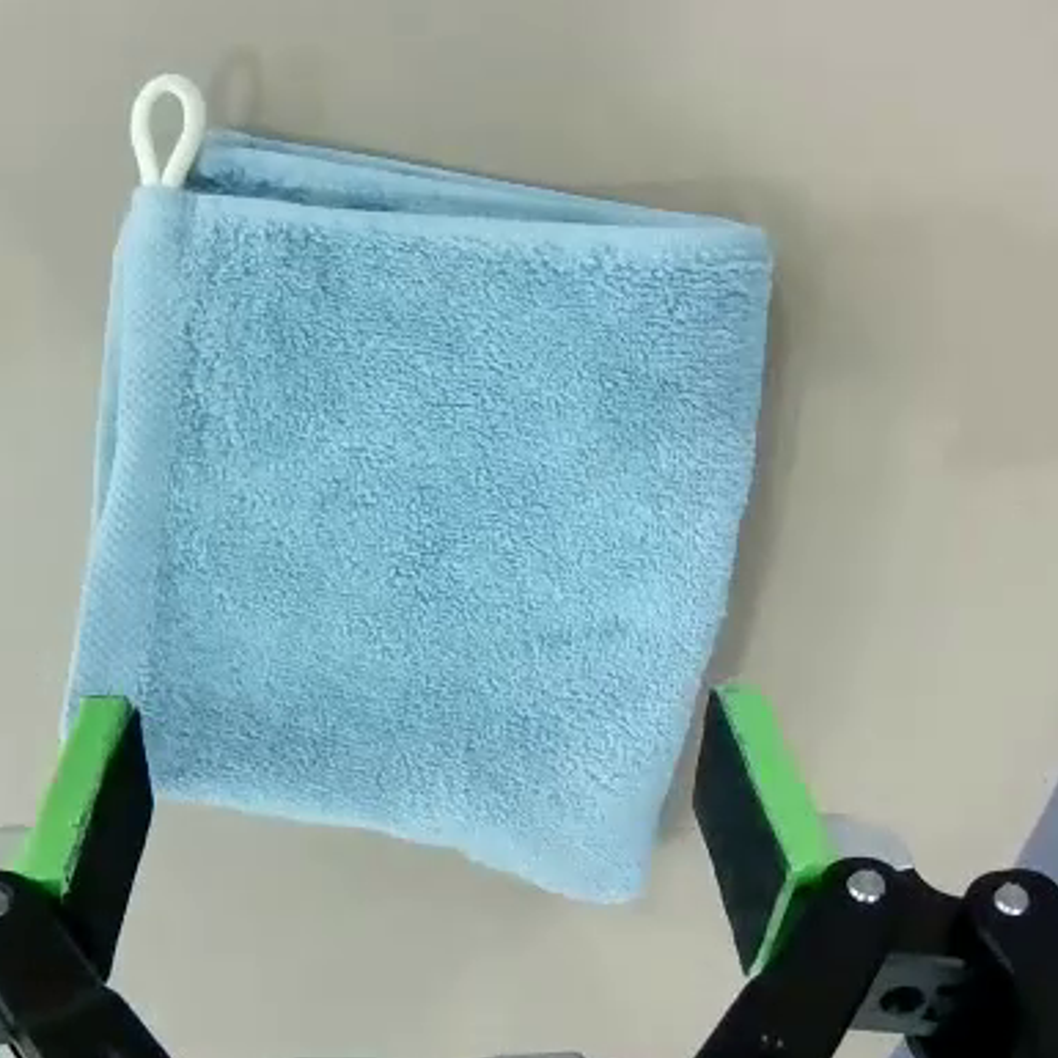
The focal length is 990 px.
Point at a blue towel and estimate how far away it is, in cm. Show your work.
Pixel: (427, 438)
Edges: (350, 825), (467, 176)
Size in pixels = sqrt((467 - 350)^2 + (825 - 176)^2) = 659 px
Actual size: about 17.8 cm
Depth = focal length * actual size / size in pixels = 990 * 17.8 / 659 = 26.7 cm
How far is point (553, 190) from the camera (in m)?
0.238
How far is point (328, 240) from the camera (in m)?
0.252
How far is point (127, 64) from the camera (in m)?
0.287
